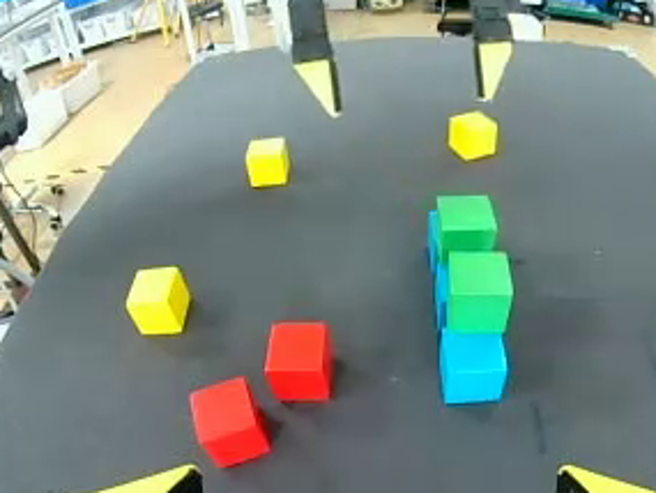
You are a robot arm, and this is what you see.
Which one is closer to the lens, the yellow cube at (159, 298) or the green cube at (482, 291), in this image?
the green cube
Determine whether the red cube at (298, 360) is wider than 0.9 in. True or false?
true
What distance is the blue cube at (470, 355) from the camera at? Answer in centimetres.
23.8 cm
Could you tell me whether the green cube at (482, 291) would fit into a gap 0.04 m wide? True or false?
true
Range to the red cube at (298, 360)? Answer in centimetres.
24.0 cm
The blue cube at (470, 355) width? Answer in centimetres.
3.3 cm
